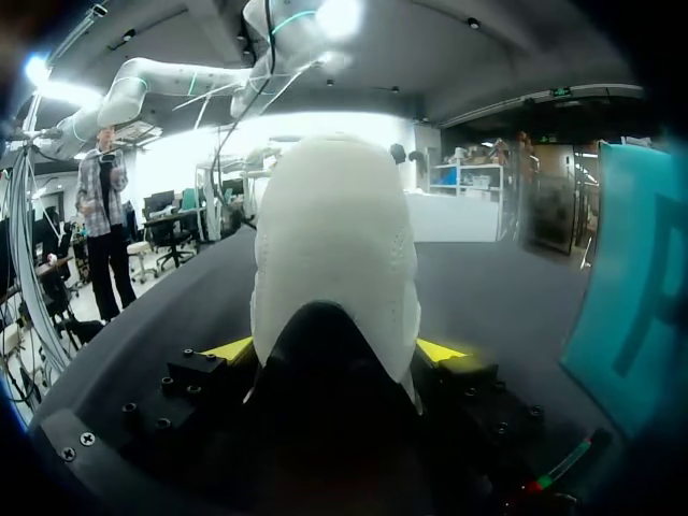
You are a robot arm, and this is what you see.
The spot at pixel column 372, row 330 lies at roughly 3.0 inches from the camera.
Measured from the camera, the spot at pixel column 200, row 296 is 8.6 inches away.
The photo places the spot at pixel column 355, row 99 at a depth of 154.2 inches.
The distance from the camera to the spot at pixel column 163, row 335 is 5.7 inches.
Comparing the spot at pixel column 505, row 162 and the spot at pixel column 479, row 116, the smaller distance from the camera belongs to the spot at pixel column 505, row 162.
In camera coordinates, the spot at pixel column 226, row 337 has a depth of 6.1 inches.
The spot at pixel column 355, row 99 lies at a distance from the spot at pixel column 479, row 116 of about 102.6 inches.
